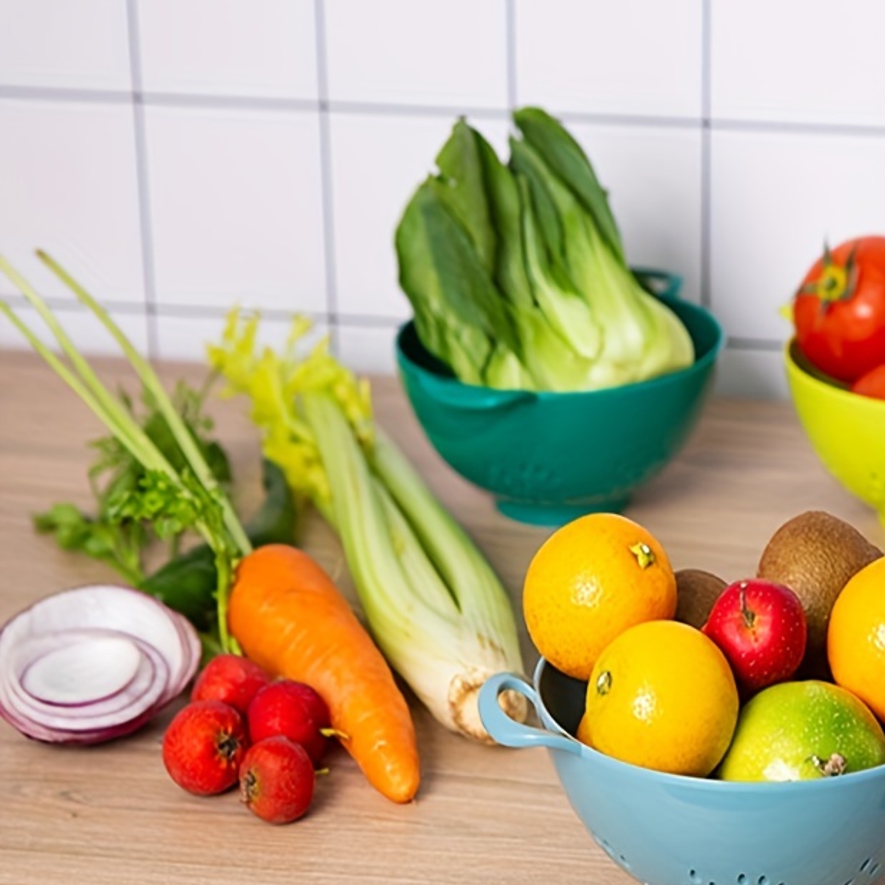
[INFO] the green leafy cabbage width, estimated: 0.4 ft.
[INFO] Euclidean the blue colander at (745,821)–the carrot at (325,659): 0.9 ft.
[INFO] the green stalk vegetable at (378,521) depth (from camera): 4.3 ft.
